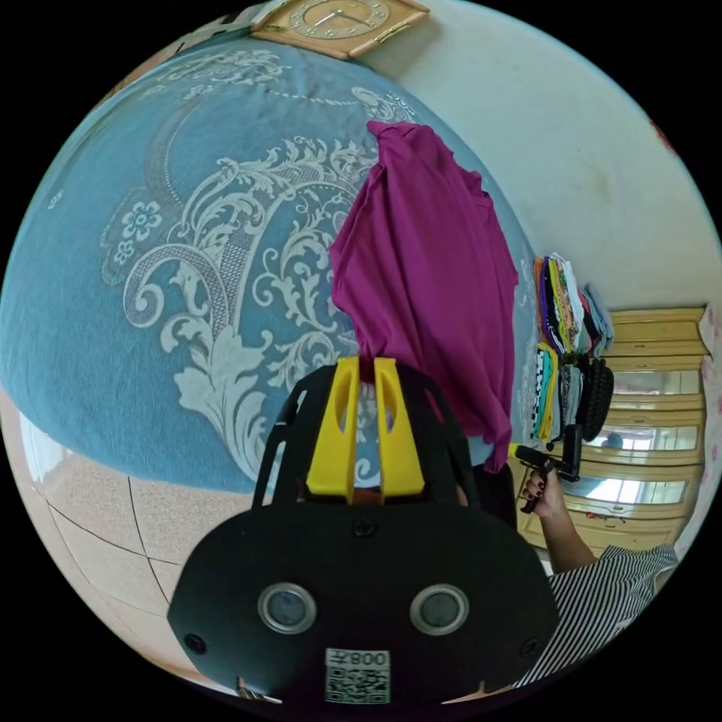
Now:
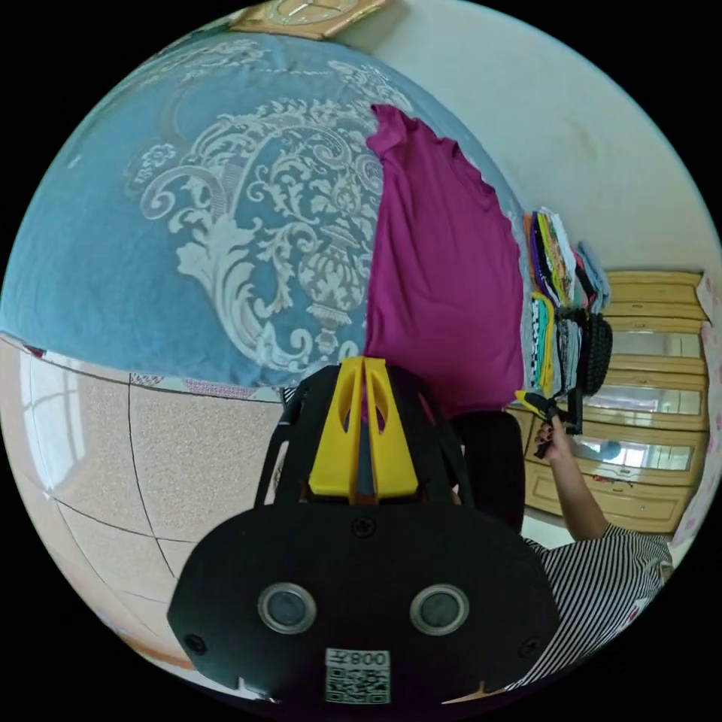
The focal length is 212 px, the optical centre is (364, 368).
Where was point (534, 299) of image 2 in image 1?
[539, 350]
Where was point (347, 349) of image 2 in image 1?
[361, 468]
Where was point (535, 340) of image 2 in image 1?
[537, 392]
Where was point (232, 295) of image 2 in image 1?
[244, 432]
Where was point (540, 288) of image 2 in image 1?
[546, 338]
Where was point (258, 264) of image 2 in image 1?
[270, 392]
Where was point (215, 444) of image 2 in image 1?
hidden
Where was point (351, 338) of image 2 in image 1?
[366, 456]
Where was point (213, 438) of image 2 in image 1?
hidden
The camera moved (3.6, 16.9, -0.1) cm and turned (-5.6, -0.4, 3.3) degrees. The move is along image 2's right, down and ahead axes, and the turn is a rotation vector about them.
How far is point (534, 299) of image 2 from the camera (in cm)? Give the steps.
Match in image 1: (539, 350)
Lens distortion: too large to triangulate
Estimated depth ≈ 114.4 cm
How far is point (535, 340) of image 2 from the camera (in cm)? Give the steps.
Match in image 1: (537, 392)
Lens distortion: too large to triangulate
Estimated depth ≈ 112.6 cm
